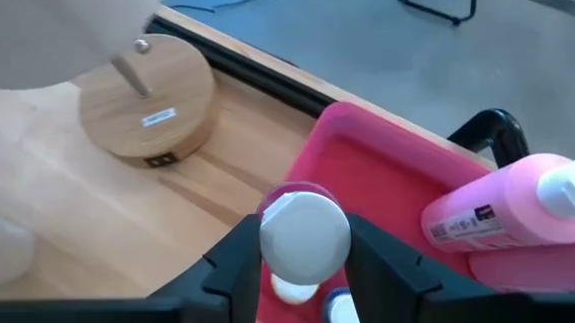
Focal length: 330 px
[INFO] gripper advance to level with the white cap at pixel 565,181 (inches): 2
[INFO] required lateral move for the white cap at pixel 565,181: right
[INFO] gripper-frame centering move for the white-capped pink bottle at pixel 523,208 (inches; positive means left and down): [-5, 1]
